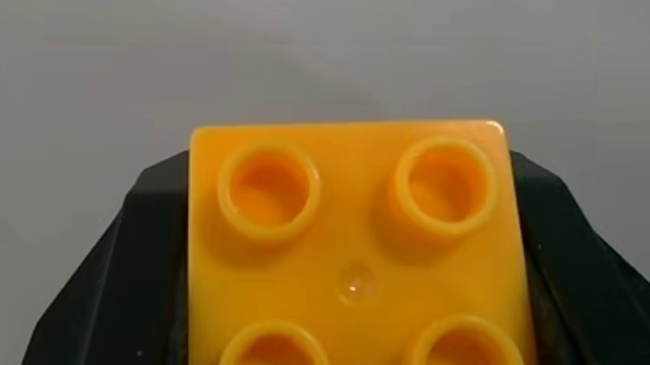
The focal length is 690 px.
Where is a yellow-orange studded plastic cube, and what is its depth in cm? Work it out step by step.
Pixel: (362, 327)
Endpoints: (188, 300), (525, 292)
Apparent span = √((525 - 188)² + (300 - 292)²) = 337 px
Physical span ≈ 3.3 cm
Depth = focal length · physical span / apparent span = 690 · 3.3 / 337 = 6.8 cm
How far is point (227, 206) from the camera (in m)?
0.068
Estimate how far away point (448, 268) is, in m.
0.068
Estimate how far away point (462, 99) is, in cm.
12.4
